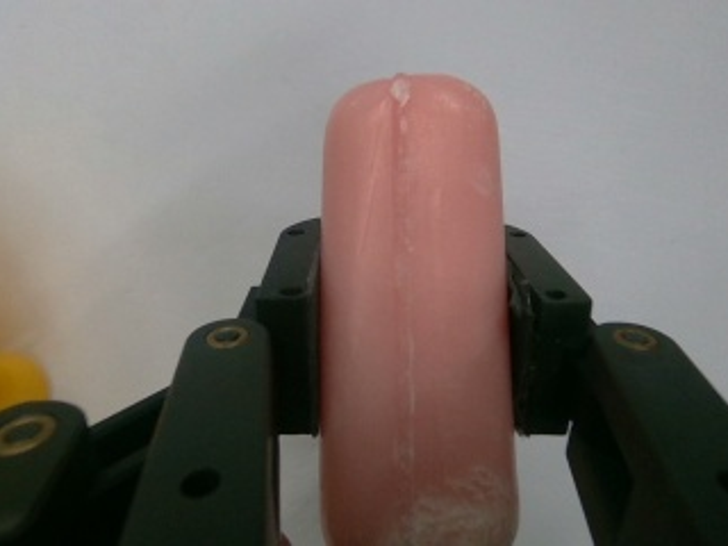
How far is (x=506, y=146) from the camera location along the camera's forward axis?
180mm

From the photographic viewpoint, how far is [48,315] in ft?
0.539

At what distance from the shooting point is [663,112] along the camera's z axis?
0.183 meters

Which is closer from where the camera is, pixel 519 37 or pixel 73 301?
pixel 73 301

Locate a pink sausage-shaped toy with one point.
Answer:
(412, 308)

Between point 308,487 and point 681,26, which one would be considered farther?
point 681,26

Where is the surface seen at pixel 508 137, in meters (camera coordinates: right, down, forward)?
(0.053, -0.050, 0.181)

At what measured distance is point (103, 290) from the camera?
0.166 meters

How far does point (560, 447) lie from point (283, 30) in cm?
18.0

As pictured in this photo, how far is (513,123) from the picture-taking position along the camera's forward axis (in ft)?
0.597

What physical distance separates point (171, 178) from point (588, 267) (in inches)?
5.87

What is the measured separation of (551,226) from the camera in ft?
0.563

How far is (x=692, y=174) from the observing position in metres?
0.177

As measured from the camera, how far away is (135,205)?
0.174 m

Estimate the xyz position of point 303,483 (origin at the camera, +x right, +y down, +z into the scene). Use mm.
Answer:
(-18, 64, 151)

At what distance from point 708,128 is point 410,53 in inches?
4.54

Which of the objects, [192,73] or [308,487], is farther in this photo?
[192,73]

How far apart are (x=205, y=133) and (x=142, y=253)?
50 millimetres
